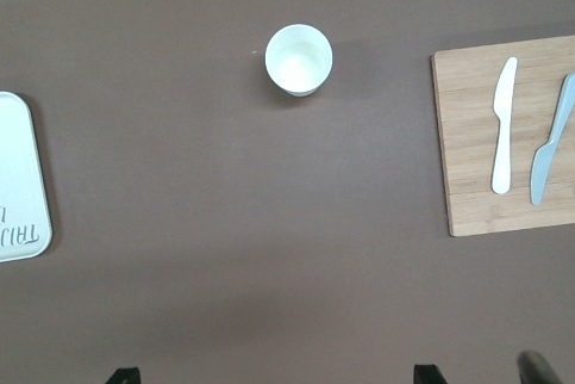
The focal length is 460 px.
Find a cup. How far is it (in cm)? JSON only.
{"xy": [298, 53], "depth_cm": 58.4}
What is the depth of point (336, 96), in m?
0.603
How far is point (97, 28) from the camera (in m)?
0.602
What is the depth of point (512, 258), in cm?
60.9
